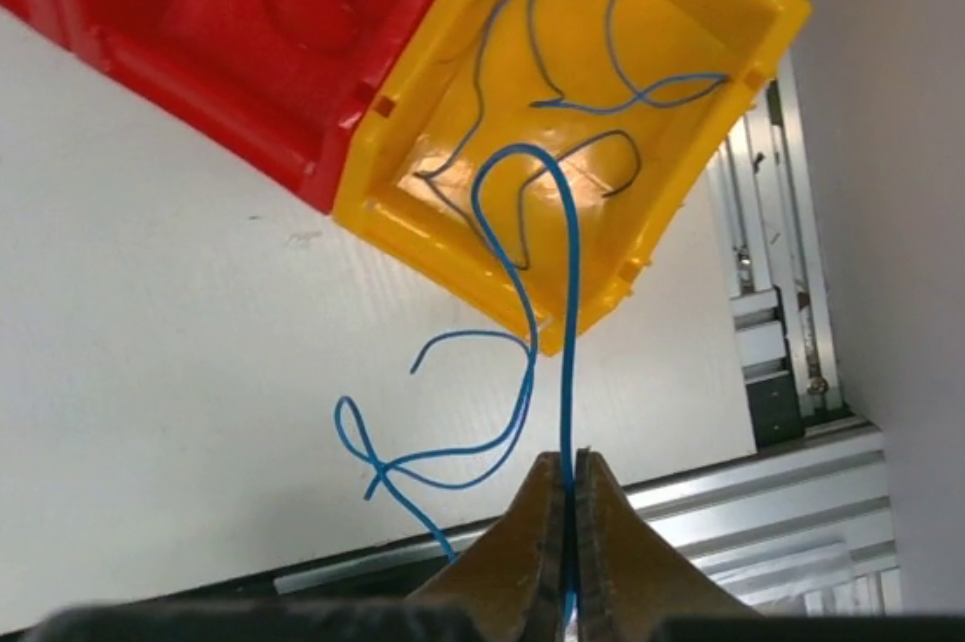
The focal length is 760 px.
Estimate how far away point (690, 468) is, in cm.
42.3
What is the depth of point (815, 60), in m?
0.38
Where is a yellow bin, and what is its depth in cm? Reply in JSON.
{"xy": [562, 32], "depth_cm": 35.2}
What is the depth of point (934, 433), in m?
0.36
